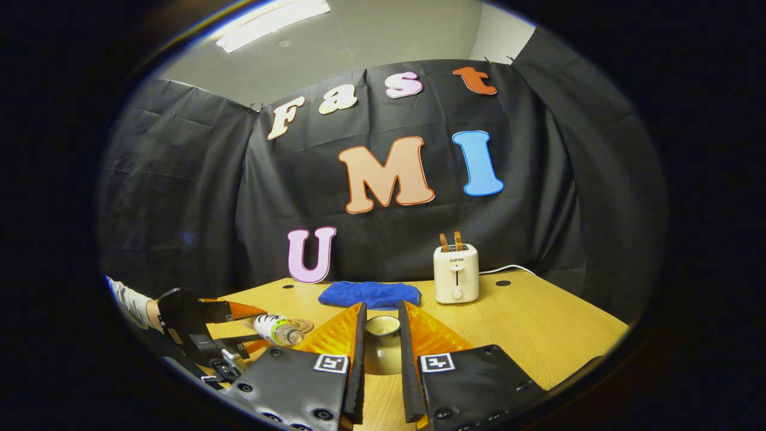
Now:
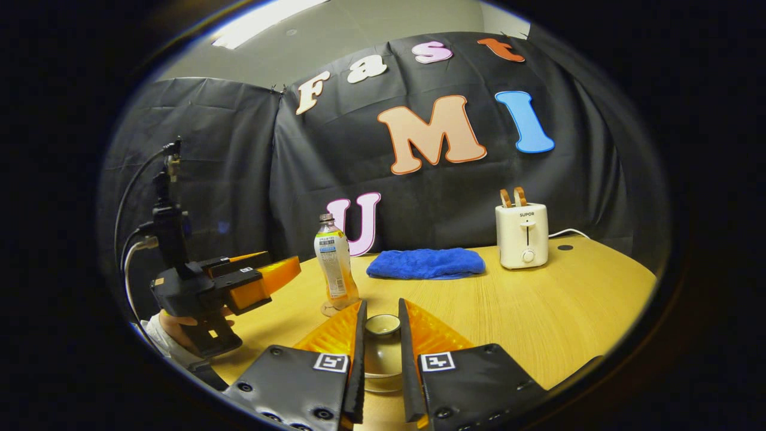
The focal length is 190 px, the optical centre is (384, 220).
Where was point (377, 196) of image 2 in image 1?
[333, 231]
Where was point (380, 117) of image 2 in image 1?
[341, 156]
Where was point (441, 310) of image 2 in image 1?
hidden
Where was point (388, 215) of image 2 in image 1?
[342, 248]
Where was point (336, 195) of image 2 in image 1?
[297, 225]
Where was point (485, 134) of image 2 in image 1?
[436, 177]
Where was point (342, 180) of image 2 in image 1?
[303, 212]
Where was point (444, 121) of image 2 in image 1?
[399, 163]
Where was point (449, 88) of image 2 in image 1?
[410, 128]
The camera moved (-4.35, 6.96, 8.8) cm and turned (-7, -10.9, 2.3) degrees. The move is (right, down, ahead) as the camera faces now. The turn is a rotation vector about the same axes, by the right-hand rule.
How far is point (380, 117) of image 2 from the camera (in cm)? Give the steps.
Same point in image 1: (341, 156)
Lens distortion: too large to triangulate
Estimated depth ≈ 74.8 cm
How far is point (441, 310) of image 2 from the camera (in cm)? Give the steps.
Same point in image 1: hidden, so can't triangulate
Estimated depth ≈ 29.3 cm
